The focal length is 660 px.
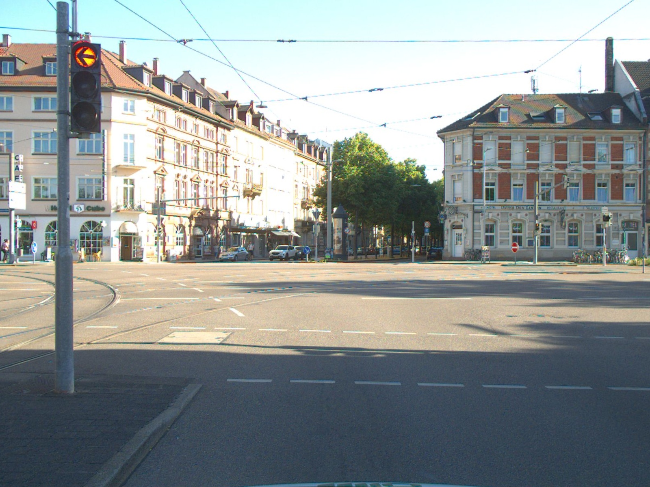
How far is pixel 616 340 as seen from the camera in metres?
10.2

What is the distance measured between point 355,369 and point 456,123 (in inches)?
2164

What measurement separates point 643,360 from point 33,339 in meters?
8.56

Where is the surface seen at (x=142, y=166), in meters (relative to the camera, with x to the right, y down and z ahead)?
(-16.26, -6.57, 58.72)

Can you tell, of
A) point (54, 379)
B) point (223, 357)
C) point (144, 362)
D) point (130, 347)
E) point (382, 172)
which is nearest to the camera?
point (54, 379)

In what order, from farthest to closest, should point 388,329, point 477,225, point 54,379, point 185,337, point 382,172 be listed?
point 382,172 > point 477,225 > point 388,329 > point 185,337 > point 54,379

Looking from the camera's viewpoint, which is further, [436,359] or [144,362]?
[436,359]

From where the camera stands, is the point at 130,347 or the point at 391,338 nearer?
the point at 130,347

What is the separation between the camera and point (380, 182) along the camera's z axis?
6871 centimetres

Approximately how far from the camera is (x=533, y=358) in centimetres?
865

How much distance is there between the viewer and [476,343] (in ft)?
31.8

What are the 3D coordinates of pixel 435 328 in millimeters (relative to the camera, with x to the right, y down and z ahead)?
(1921, 1403, 11342)

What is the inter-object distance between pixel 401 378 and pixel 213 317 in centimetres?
577

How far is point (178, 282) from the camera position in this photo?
2274 centimetres

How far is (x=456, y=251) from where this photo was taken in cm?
5927

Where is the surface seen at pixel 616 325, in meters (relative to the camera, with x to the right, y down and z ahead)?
(5.43, 1.45, 12.12)

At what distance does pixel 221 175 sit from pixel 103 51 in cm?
6886

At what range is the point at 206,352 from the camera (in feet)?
27.7

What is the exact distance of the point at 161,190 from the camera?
62.2 meters

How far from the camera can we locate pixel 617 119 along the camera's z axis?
5870 centimetres

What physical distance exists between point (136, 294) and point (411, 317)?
322 inches

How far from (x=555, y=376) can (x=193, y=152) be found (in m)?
64.0

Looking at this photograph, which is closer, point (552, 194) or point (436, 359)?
point (436, 359)
